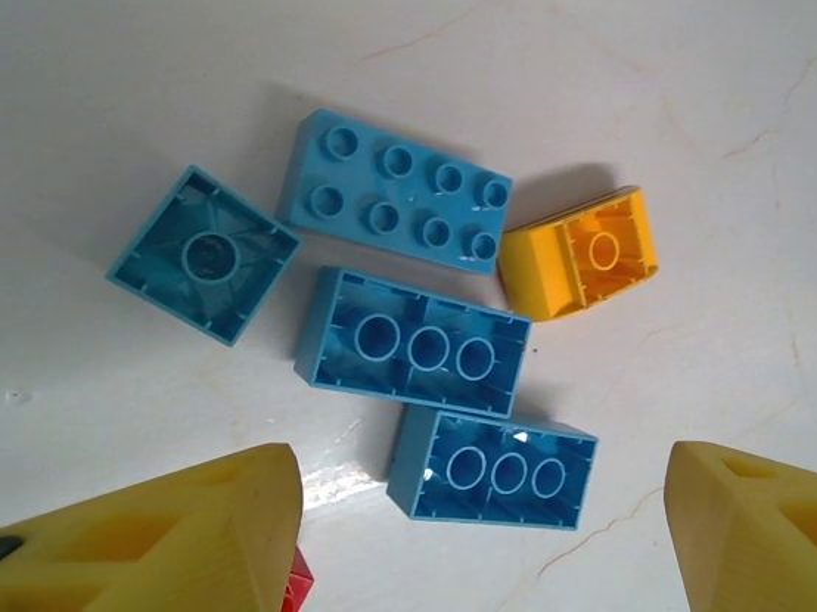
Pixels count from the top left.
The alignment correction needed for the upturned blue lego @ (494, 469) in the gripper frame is 0.5 centimetres to the right and 6.3 centimetres down.
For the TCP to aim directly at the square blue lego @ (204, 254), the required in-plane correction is 6.6 centimetres to the left and 1.3 centimetres up.
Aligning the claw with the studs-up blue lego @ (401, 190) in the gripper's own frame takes 2.2 centimetres to the left and 1.8 centimetres up.
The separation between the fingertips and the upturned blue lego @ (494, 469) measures 8.9 centimetres.
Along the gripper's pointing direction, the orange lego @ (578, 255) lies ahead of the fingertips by 10.9 centimetres.
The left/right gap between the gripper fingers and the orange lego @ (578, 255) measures 3.4 centimetres to the right.
